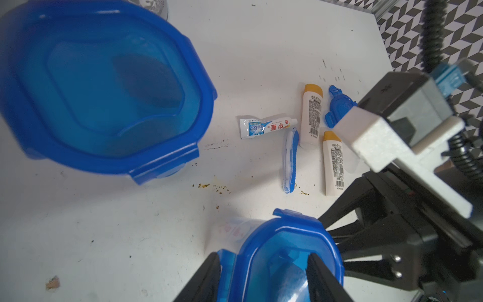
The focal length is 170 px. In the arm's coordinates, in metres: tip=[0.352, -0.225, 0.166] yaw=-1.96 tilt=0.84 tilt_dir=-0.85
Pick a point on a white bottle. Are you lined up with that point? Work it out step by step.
White bottle: pixel (312, 92)
Spot straight below the gripper: (257, 257)
Error right in the picture ≈ 0.171 m
Error up in the picture ≈ 0.224 m
Picture right, in the arm's axes = (cos(yaw), sin(yaw)) = (cos(-1.96), sin(-1.96)) = (-0.379, -0.925)
Picture up, in the arm's axes = (-sin(yaw), cos(yaw)) = (0.925, -0.379)
Move = error right × picture right + error up × picture up = 0.171 × (-0.379, -0.925) + 0.224 × (0.925, -0.379) = (0.142, -0.243) m
Target = tip + move = (0.352, -0.225) + (0.142, -0.243) = (0.494, -0.468) m
Length of the move = √(0.142² + (-0.243)²) = 0.281 m
Lined up (within 0.02 m)? 0.281 ≥ 0.02, so no
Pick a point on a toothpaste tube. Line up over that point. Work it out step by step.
Toothpaste tube: pixel (253, 127)
Spot straight below the gripper: (257, 257)
Error right in the picture ≈ 0.058 m (measured in the arm's xy plane; from this camera angle, the point appears left of the landing spot)
Error up in the picture ≈ 0.141 m
Picture right, in the arm's axes = (cos(yaw), sin(yaw)) = (cos(-1.96), sin(-1.96)) = (-0.379, -0.925)
Picture up, in the arm's axes = (-sin(yaw), cos(yaw)) = (0.925, -0.379)
Move = error right × picture right + error up × picture up = 0.058 × (-0.379, -0.925) + 0.141 × (0.925, -0.379) = (0.108, -0.107) m
Target = tip + move = (0.352, -0.225) + (0.108, -0.107) = (0.460, -0.332) m
Length of the move = √(0.108² + (-0.107)²) = 0.152 m
Lined up before the move (within 0.02 m)? 0.152 ≥ 0.02, so no
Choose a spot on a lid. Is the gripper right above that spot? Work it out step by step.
Lid: pixel (108, 92)
Spot straight below the gripper: (257, 257)
Error right in the picture ≈ -0.081 m
Error up in the picture ≈ 0.079 m
Picture right, in the arm's axes = (cos(yaw), sin(yaw)) = (cos(-1.96), sin(-1.96)) = (-0.379, -0.925)
Picture up, in the arm's axes = (-sin(yaw), cos(yaw)) = (0.925, -0.379)
Move = error right × picture right + error up × picture up = -0.081 × (-0.379, -0.925) + 0.079 × (0.925, -0.379) = (0.104, 0.045) m
Target = tip + move = (0.352, -0.225) + (0.104, 0.045) = (0.456, -0.180) m
Length of the move = √(0.104² + 0.045²) = 0.113 m
Lined up (within 0.02 m)? 0.113 ≥ 0.02, so no
